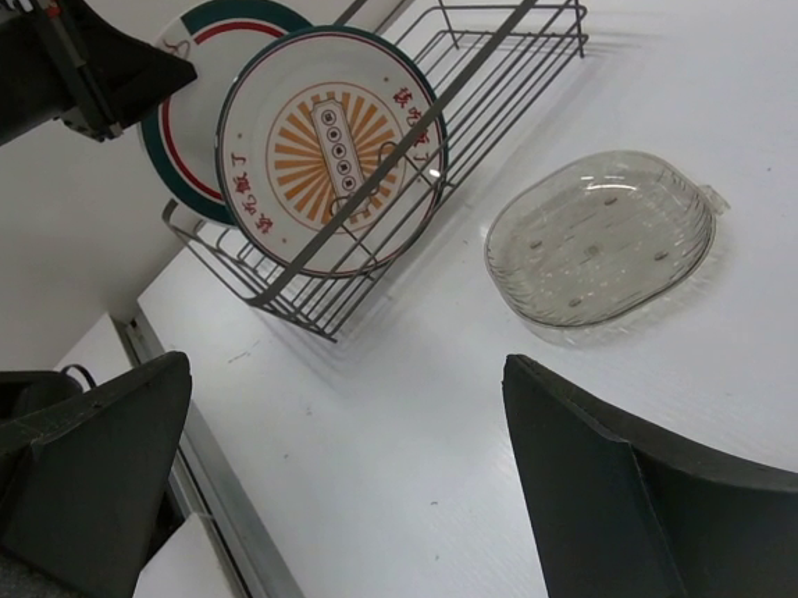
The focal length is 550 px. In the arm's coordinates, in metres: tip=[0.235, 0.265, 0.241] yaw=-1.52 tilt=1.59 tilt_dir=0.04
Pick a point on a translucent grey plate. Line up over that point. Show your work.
Translucent grey plate: at (605, 235)
Spot straight below the gripper: (577, 566)
Gap right in the picture ≈ 0.075 m
Gap up in the picture ≈ 0.209 m
Picture right, in the arm's axes = (cos(yaw), sin(yaw)) = (cos(-1.52), sin(-1.52)) = (0.051, -0.999)
Picture up, in the arm's axes = (-sin(yaw), cos(yaw)) = (0.999, 0.051)
Move = gap right × picture right + gap up × picture up = 0.075 × (0.051, -0.999) + 0.209 × (0.999, 0.051) = (0.213, -0.064) m
Goal = tip + move = (0.235, 0.265) + (0.213, -0.064) = (0.448, 0.201) m
Distance to move = √(0.213² + (-0.064)²) = 0.222 m
Lined up before the move (within 0.02 m)? 0.222 ≥ 0.02, so no
